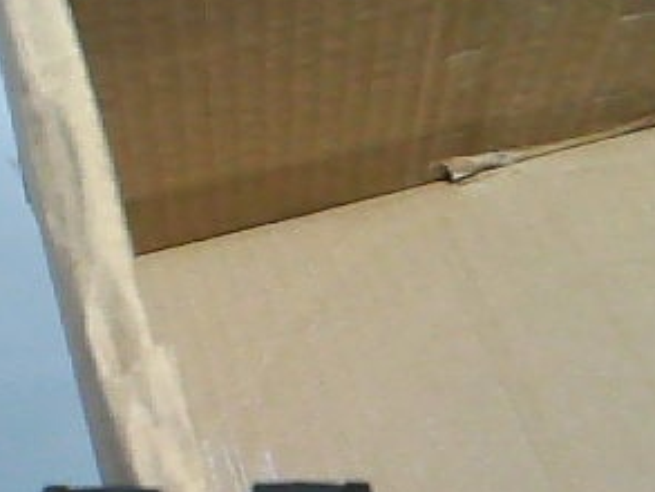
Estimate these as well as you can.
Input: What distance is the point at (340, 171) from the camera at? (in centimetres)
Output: Somewhere near 34.0 centimetres.
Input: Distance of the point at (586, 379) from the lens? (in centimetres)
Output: Estimated at 32.6 centimetres.
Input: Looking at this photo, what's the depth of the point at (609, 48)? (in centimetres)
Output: Estimated at 34.1 centimetres.
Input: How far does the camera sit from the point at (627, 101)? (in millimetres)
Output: Close to 365 millimetres.
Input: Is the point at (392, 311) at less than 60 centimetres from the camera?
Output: Yes.
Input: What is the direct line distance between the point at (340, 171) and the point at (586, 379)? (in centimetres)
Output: They're about 9.2 centimetres apart.
